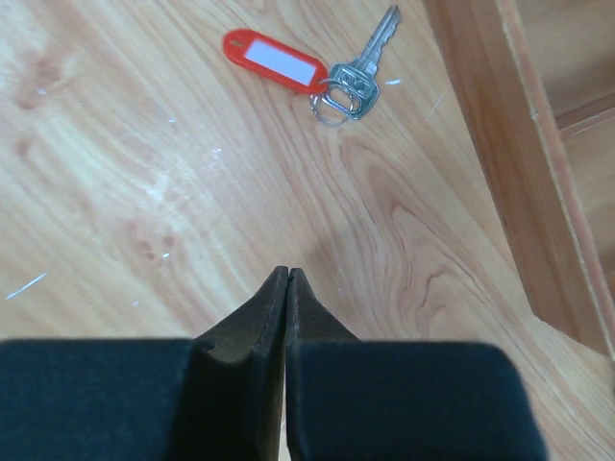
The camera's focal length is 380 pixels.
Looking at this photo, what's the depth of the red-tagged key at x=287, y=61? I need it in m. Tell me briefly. About 0.164 m.
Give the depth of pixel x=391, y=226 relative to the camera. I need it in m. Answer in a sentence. It's about 0.181 m away.
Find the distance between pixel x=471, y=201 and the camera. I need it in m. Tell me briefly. 0.181 m or so.
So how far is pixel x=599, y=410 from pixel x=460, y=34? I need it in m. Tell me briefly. Approximately 0.205 m.
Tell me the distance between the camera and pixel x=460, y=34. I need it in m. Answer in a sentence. The depth is 0.151 m.
